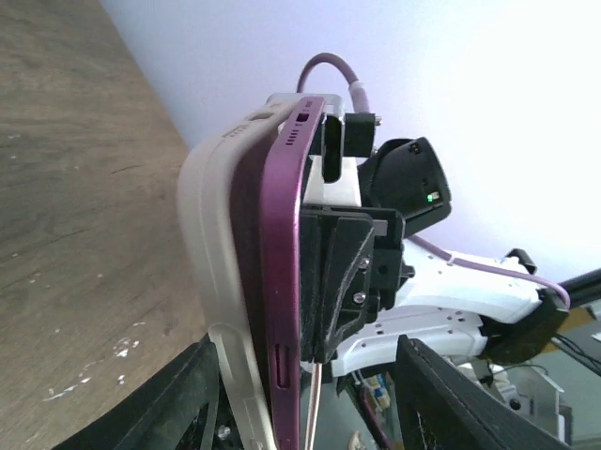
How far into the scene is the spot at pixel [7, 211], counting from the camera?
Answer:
The depth is 33.5 cm.
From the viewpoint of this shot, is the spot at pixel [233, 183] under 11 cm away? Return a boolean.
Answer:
true
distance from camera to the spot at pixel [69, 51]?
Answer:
It's roughly 51.3 cm from the lens.
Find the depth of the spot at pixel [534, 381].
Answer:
Roughly 78.5 cm.
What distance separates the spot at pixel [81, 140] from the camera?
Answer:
The depth is 45.8 cm.
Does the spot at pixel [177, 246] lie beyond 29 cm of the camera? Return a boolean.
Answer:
true
